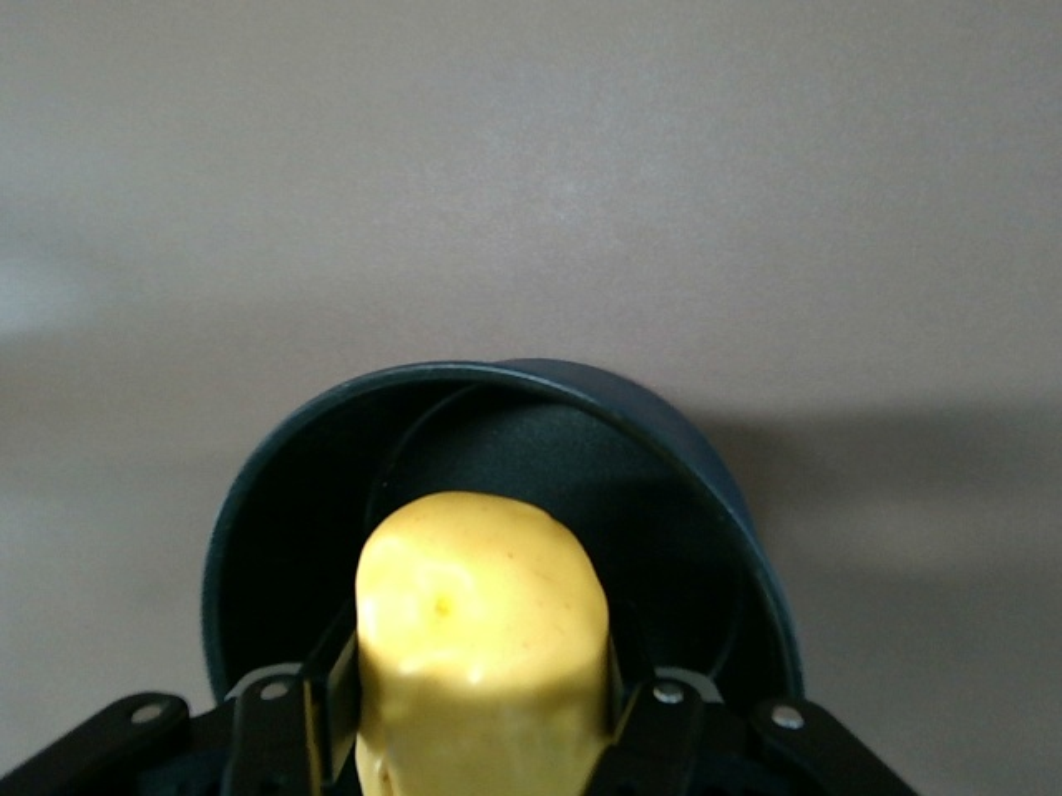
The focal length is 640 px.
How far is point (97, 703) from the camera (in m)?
0.335
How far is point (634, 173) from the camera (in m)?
0.230
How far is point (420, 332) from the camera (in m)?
0.261
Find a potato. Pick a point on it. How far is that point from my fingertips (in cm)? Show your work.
Where the fingertips would meet: at (492, 634), depth ≈ 16.4 cm
Potato: at (482, 639), depth ≈ 12.6 cm
Ahead = object depth - fingertip depth = 12.6 - 16.4 = -3.8 cm
Right of the fingertips ≈ 0.0 cm
Down from the fingertips ≈ -1.3 cm
Distance = √(ahead² + right² + down²) = √((-3.8)² + 0.0² + (-1.3)²) = 4.0 cm
